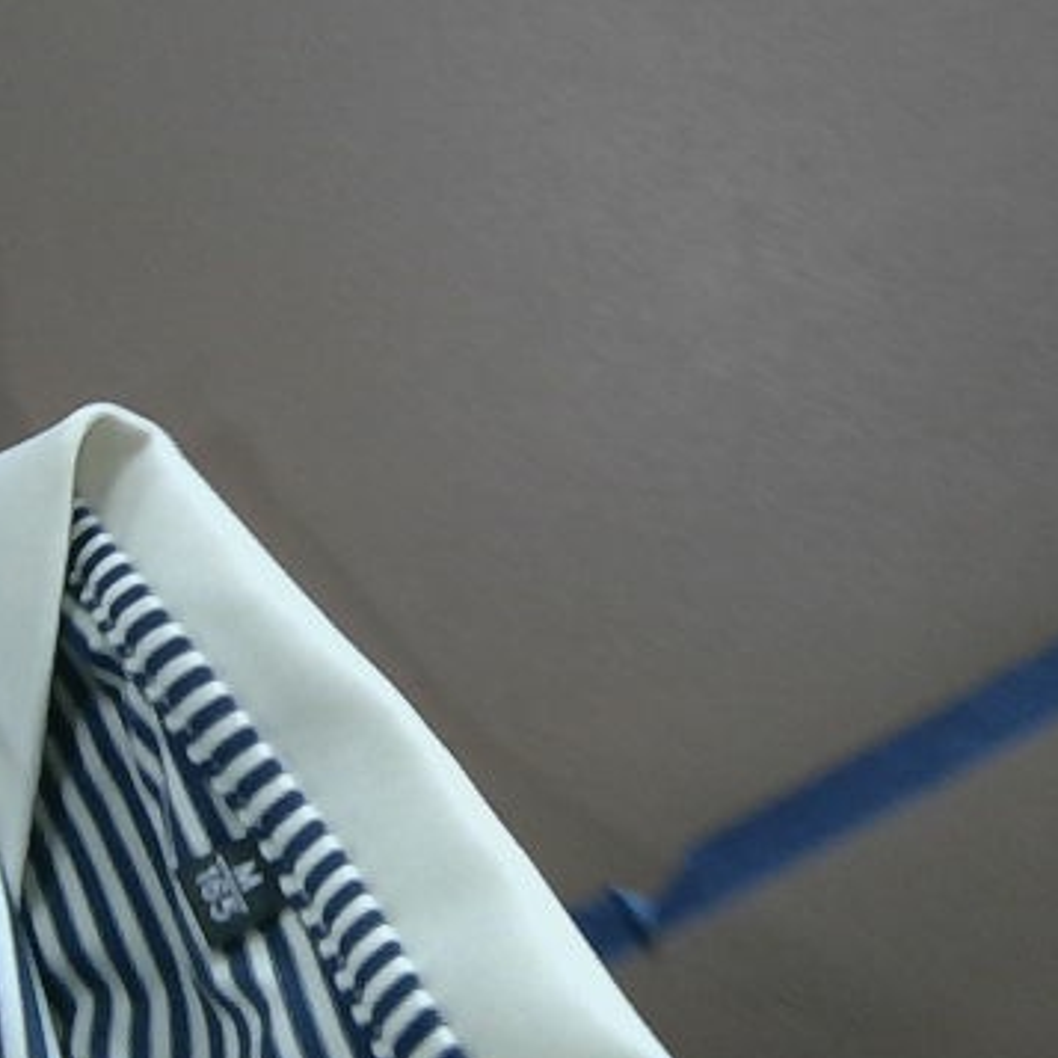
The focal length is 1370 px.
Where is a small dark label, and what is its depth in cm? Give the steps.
Location: (232, 890)
Opposite edges: (214, 855), (251, 930)
Apparent size = sqrt((251 - 214)^2 + (930 - 855)^2) = 84 px
Actual size: about 1.2 cm
Depth = focal length * actual size / apparent size = 1370 * 1.2 / 84 = 19.6 cm
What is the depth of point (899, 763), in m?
0.20
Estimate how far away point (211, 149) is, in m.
0.28
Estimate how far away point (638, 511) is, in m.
0.23
